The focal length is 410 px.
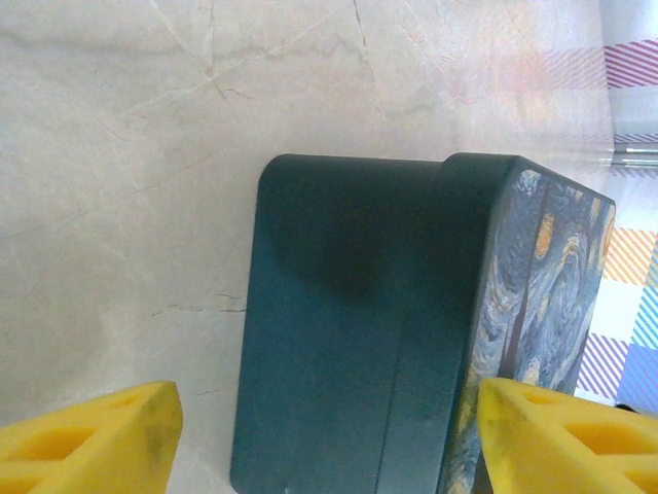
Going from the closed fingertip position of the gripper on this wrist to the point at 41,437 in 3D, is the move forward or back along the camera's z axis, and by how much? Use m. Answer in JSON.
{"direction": "back", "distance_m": 0.024}

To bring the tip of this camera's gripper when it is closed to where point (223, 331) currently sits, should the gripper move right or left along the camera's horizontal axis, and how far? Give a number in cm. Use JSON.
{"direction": "left", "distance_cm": 3.3}

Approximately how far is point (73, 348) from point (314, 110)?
10.2 centimetres

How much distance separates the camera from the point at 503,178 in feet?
0.270

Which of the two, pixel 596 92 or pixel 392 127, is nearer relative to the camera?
pixel 392 127

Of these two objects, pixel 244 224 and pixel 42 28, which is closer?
pixel 42 28

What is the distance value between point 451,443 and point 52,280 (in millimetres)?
96

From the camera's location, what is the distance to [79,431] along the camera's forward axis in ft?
0.228

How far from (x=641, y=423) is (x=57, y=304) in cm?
11.9

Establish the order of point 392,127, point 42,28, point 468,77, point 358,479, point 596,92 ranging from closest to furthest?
point 42,28 < point 358,479 < point 392,127 < point 468,77 < point 596,92

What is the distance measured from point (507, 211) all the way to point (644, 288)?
2.258ft

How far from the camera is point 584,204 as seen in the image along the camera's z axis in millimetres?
124

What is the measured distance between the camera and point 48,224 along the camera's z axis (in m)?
0.088

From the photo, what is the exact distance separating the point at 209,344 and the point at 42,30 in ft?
0.292

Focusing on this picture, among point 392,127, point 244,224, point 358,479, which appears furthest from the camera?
point 392,127

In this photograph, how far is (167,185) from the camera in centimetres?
10.6

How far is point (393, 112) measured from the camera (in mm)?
175

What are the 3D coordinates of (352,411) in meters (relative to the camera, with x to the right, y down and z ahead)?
(0.008, 0.043, 0.106)

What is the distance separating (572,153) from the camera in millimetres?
425

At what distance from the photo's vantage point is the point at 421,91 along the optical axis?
7.38 inches

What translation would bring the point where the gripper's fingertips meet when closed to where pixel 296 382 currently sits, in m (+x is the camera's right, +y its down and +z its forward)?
(-0.009, 0.004, 0.026)

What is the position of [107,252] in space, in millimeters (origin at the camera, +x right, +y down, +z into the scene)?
(-53, 1, 98)

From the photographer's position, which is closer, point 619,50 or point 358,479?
point 358,479

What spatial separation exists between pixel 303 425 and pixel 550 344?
80 millimetres

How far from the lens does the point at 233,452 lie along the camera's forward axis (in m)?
0.140

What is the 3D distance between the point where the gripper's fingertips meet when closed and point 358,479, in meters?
0.030

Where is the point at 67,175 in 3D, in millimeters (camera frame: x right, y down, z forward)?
(-57, -16, 89)
